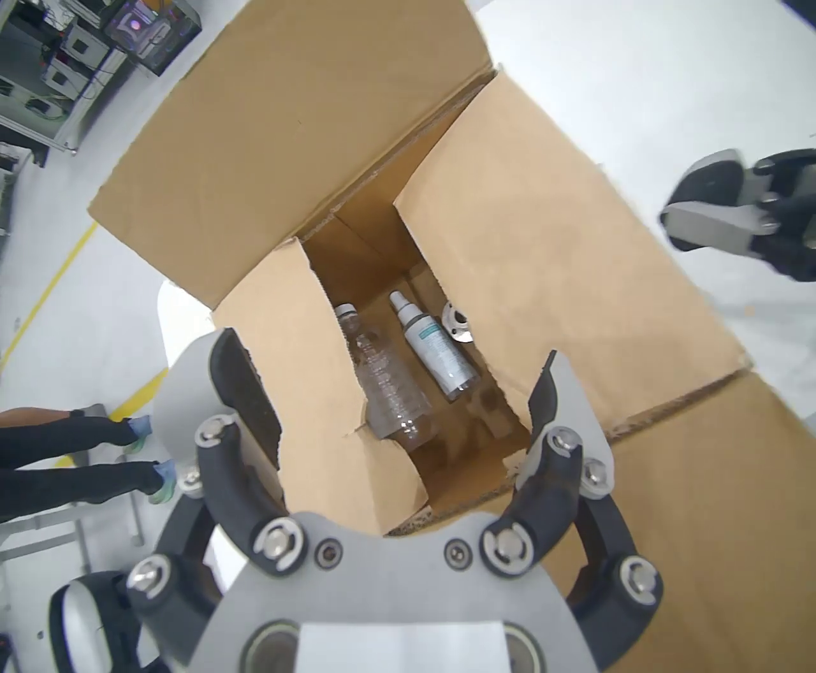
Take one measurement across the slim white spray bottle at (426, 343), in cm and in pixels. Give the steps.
True span ≈ 3.7 cm
Opposite edges: (415, 352), (445, 330)
Apparent span = √((445 - 415)² + (352 - 330)²) = 37 px
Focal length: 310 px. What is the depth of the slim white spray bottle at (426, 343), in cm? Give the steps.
Distance = focal length · true span / apparent span = 310 · 3.7 / 37 = 31.0 cm
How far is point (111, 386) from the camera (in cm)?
171.0
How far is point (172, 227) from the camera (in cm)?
23.1
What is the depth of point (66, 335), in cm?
203.0
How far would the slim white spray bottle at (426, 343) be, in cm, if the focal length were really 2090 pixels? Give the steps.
Distance = focal length · true span / apparent span = 2090 · 3.7 / 37 = 209.0 cm
